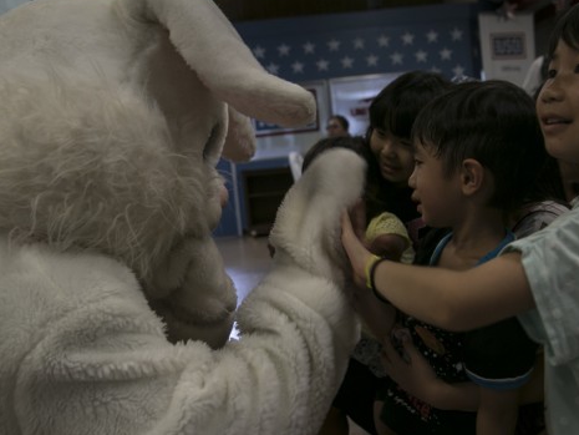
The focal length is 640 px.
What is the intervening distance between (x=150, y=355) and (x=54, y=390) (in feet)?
0.34

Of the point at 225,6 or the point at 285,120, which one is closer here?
the point at 285,120

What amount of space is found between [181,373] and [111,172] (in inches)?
9.4

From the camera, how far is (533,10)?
7760 millimetres

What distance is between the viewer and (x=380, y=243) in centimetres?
106

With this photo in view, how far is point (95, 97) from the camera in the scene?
748 millimetres

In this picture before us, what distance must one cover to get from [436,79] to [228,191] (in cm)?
58

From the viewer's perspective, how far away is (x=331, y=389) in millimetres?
790

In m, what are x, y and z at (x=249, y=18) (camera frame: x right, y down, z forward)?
(-0.52, -2.63, 8.54)

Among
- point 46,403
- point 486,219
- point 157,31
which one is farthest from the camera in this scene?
point 486,219

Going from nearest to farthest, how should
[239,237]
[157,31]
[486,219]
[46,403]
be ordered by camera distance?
1. [46,403]
2. [157,31]
3. [486,219]
4. [239,237]

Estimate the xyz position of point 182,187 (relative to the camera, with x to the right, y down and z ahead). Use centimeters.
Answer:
(-13, -4, 81)

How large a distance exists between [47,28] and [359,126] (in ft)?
23.4

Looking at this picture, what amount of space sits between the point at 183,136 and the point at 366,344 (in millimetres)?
809

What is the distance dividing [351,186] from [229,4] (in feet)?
26.5

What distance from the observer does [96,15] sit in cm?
83

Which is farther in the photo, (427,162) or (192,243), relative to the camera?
(427,162)

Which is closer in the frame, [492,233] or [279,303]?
[279,303]

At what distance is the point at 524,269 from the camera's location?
774mm

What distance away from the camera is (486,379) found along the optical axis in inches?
35.6

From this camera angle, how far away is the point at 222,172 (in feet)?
3.40

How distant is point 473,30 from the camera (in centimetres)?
775

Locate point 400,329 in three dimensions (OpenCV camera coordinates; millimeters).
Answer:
(189, 191, 1086)
